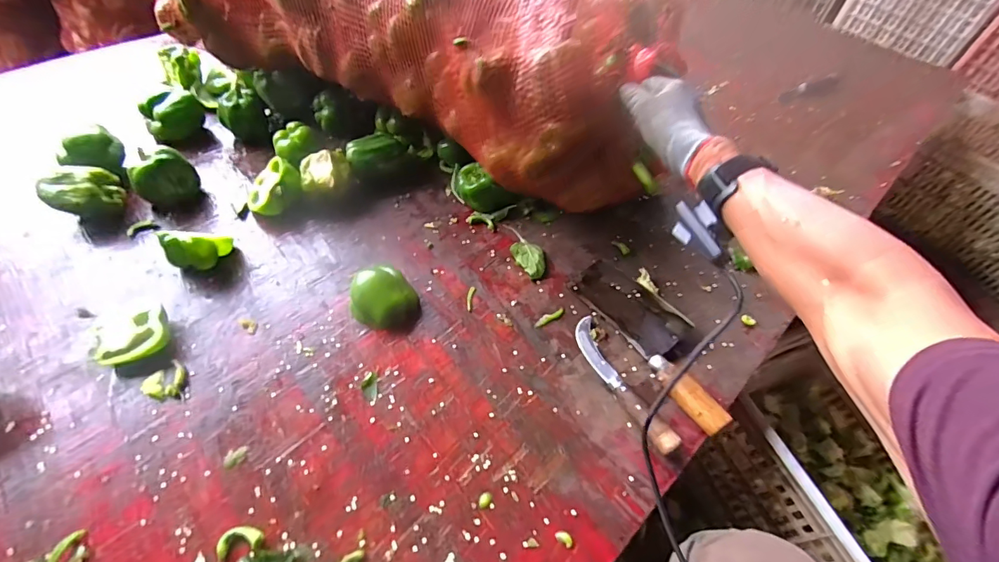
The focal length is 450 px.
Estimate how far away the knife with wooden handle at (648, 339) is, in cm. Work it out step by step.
Edges: (589, 265), (731, 419)
Real span across the view ≈ 25.6 cm
Span in pixels = √((731 − 589)² + (419 − 265)²) = 209 px
Distance from the camera = focal length × real span / span in pixels = 450 × 25.6 / 209 = 55.1 cm
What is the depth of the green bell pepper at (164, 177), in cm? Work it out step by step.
Edges: (127, 178), (200, 178)
Real span across the view ≈ 10.1 cm
Span in pixels = 200 − 127 = 73 px
Distance from the camera = focal length × real span / span in pixels = 450 × 10.1 / 73 = 62.3 cm
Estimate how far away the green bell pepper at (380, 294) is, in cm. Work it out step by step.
Edges: (349, 297), (420, 298)
Real span across the view ≈ 8.7 cm
Span in pixels = √((420 − 349)² + (298 − 297)²) = 71 px
Distance from the camera = focal length × real span / span in pixels = 450 × 8.7 / 71 = 55.1 cm
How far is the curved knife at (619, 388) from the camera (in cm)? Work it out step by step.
Edges: (577, 322), (672, 453)
Real span across the view ≈ 18.3 cm
Span in pixels = √((672 − 577)² + (453 − 322)²) = 162 px
Distance from the camera = focal length × real span / span in pixels = 450 × 18.3 / 162 = 50.8 cm
